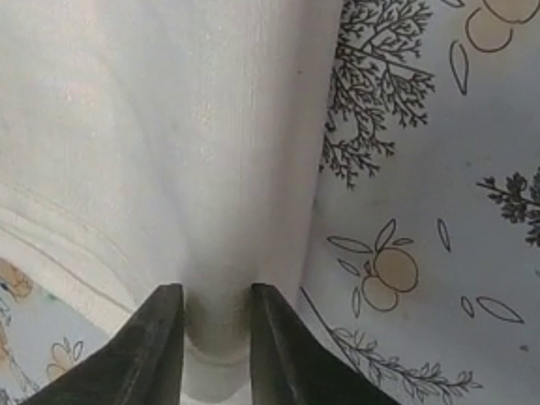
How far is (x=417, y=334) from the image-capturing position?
0.16m

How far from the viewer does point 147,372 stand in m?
0.10

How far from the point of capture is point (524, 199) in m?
0.14

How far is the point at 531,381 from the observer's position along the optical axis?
0.486ft

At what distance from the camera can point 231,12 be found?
142 millimetres

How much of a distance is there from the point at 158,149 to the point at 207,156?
0.071 ft

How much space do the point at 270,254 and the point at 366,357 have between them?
0.03 m

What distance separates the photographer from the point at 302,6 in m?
0.14

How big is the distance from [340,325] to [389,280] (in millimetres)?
18

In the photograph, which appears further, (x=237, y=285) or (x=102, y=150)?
(x=102, y=150)

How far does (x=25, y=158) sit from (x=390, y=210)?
10.8 cm

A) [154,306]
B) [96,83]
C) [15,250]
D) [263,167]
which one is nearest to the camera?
[154,306]

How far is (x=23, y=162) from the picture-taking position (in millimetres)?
205

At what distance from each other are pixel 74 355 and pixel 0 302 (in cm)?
3.6

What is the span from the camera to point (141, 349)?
0.343 ft

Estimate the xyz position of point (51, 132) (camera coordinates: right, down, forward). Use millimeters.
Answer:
(-59, -19, 194)

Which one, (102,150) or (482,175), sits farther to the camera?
(102,150)

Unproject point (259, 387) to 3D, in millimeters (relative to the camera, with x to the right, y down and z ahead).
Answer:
(-2, 34, 137)

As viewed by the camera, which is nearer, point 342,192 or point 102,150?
point 342,192

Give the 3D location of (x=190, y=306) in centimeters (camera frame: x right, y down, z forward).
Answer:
(-1.8, 2.3, 16.5)

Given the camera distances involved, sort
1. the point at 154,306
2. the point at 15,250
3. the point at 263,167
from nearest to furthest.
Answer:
1. the point at 154,306
2. the point at 263,167
3. the point at 15,250

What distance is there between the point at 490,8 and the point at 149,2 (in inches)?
2.83

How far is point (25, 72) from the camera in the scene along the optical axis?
193 mm
